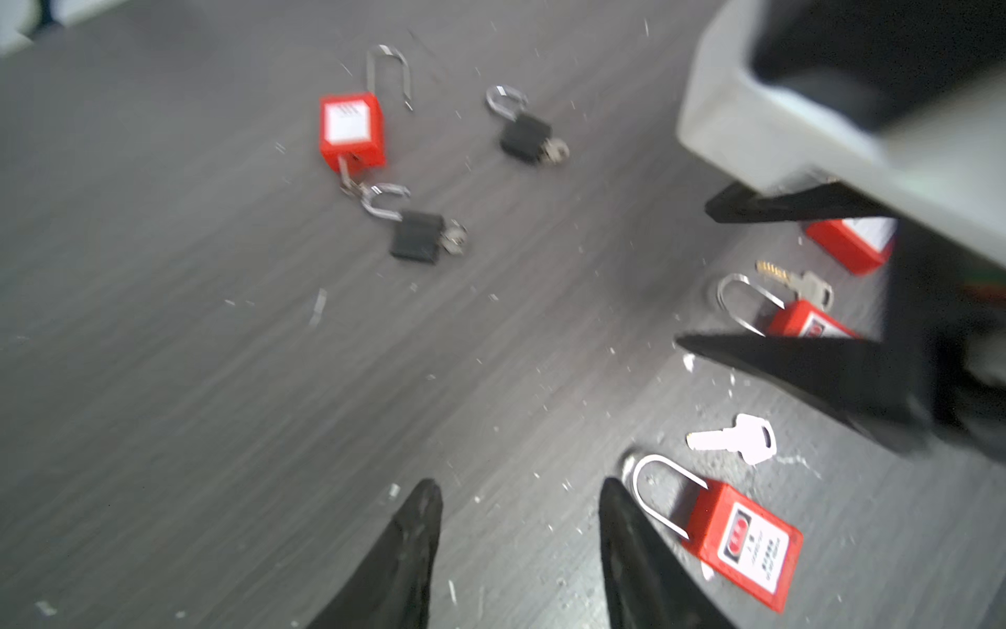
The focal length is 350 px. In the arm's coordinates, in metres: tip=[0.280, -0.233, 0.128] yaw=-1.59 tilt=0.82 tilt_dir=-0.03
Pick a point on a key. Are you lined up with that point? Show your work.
Key: at (749, 440)
Going straight down, the gripper lands at: (509, 469)
Error right in the image: about 0.146 m
Error up in the image: about 0.015 m
Image right, in the arm's axes = (cos(yaw), sin(yaw)) = (cos(-1.59), sin(-1.59)) = (-0.019, -1.000)
Image up, in the arm's axes = (-sin(yaw), cos(yaw)) = (1.000, -0.019)
Move = error right * image right + error up * image up = 0.146 * (-0.019, -1.000) + 0.015 * (1.000, -0.019) = (0.012, -0.146) m
Goal = tip + move = (0.280, -0.233) + (0.012, -0.146) = (0.292, -0.379) m
Distance to move = sqrt(0.012^2 + (-0.146)^2) = 0.146 m
Lined up (within 0.02 m)? 0.146 >= 0.02, so no
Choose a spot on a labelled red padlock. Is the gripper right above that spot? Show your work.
Labelled red padlock: at (742, 540)
Going straight down, the gripper lands at: (509, 469)
Error right in the image: about 0.120 m
Error up in the image: about -0.031 m
Image right, in the arm's axes = (cos(yaw), sin(yaw)) = (cos(-1.59), sin(-1.59)) = (-0.019, -1.000)
Image up, in the arm's axes = (-sin(yaw), cos(yaw)) = (1.000, -0.019)
Move = error right * image right + error up * image up = 0.120 * (-0.019, -1.000) + (-0.031) * (1.000, -0.019) = (-0.033, -0.119) m
Goal = tip + move = (0.280, -0.233) + (-0.033, -0.119) = (0.247, -0.352) m
Distance to move = sqrt((-0.033)^2 + (-0.119)^2) = 0.123 m
Lined up (within 0.02 m)? 0.123 >= 0.02, so no
